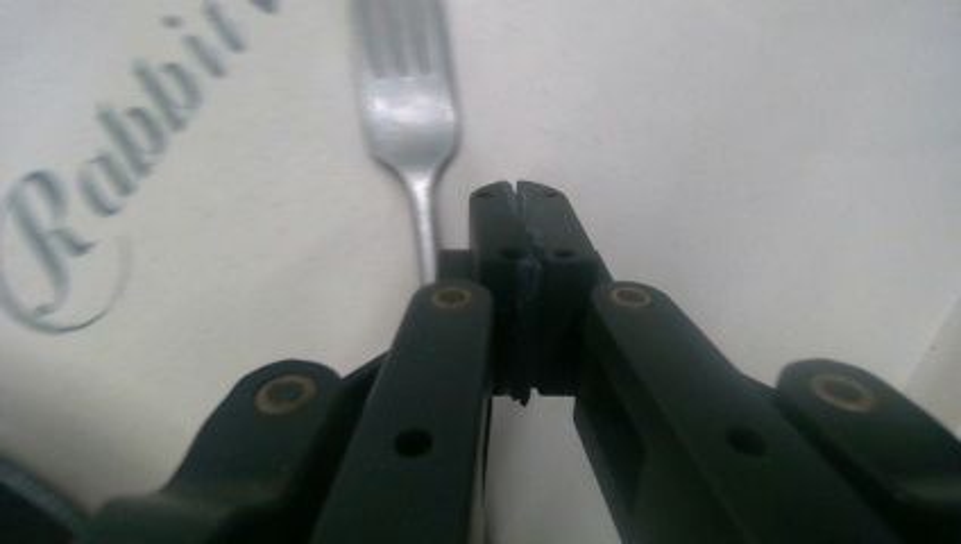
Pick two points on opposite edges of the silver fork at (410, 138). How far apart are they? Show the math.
Physical size ≈ 2.2 cm
Opposite edges: (367, 143), (455, 133)
Size in the image = sqrt((455 - 367)^2 + (143 - 133)^2) = 89 px
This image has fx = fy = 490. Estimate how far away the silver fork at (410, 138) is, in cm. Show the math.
Depth = focal length * physical size / size in the image = 490 * 2.2 / 89 = 12.1 cm
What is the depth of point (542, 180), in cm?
12.7
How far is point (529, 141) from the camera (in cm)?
12.6
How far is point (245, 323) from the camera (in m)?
0.119
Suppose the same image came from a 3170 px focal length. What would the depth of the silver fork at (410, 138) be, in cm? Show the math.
Depth = focal length * physical size / size in the image = 3170 * 2.2 / 89 = 78.4 cm
